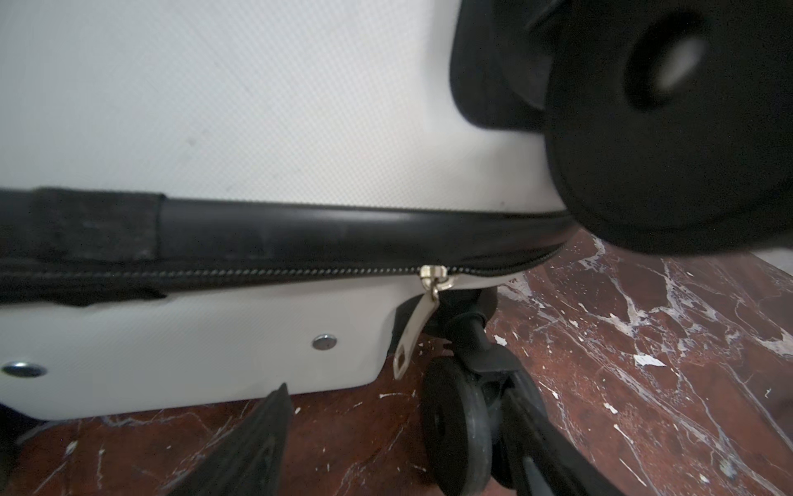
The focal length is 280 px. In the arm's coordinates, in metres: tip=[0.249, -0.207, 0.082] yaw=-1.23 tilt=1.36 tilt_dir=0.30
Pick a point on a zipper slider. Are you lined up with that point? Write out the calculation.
Zipper slider: at (436, 280)
Spot straight below the gripper: (364, 478)
Gap right in the picture ≈ 0.005 m
Gap up in the picture ≈ 0.018 m
Picture right, in the arm's axes = (cos(yaw), sin(yaw)) = (cos(-1.23), sin(-1.23)) = (0.334, -0.942)
Picture up, in the arm's axes = (-sin(yaw), cos(yaw)) = (0.942, 0.334)
Move = gap right × picture right + gap up × picture up = 0.005 × (0.334, -0.942) + 0.018 × (0.942, 0.334) = (0.019, 0.001) m
Goal = tip + move = (0.249, -0.207) + (0.019, 0.001) = (0.268, -0.206) m
Distance to move = √(0.019² + 0.001²) = 0.019 m
Lined up (within 0.02 m)? 0.019 < 0.02, so yes
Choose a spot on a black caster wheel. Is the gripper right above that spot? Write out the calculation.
Black caster wheel: at (455, 426)
Spot straight below the gripper: (364, 478)
Gap right in the picture ≈ 0.035 m
Gap up in the picture ≈ 0.008 m
Picture right, in the arm's axes = (cos(yaw), sin(yaw)) = (cos(-1.23), sin(-1.23)) = (0.334, -0.942)
Picture up, in the arm's axes = (-sin(yaw), cos(yaw)) = (0.942, 0.334)
Move = gap right × picture right + gap up × picture up = 0.035 × (0.334, -0.942) + 0.008 × (0.942, 0.334) = (0.019, -0.030) m
Goal = tip + move = (0.249, -0.207) + (0.019, -0.030) = (0.268, -0.237) m
Distance to move = √(0.019² + (-0.030)²) = 0.036 m
Lined up (within 0.02 m)? 0.036 ≥ 0.02, so no
